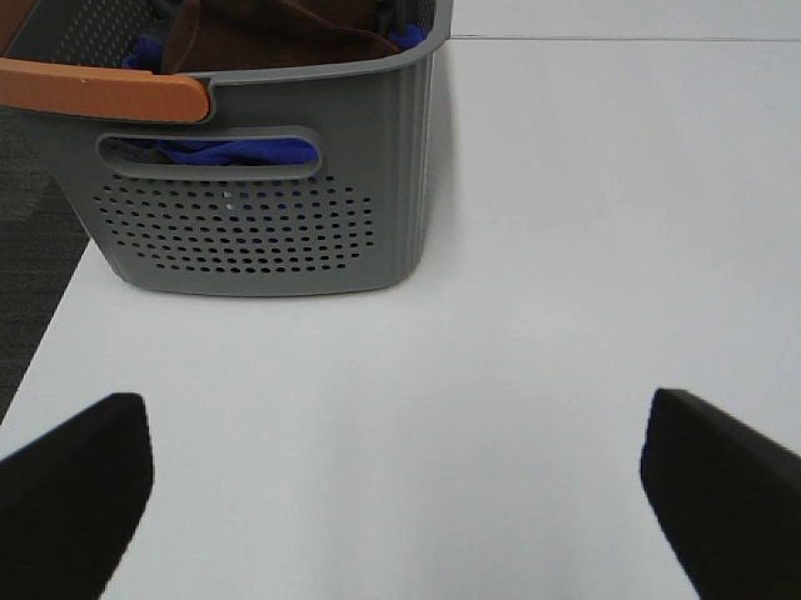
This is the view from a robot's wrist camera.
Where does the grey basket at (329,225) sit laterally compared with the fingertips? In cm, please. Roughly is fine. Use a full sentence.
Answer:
The side offset from the fingertips to the grey basket works out to 4 cm left.
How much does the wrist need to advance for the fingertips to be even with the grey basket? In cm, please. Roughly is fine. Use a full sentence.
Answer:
Looking down the gripper's axis, the fingertips are behind the grey basket by 27 cm.
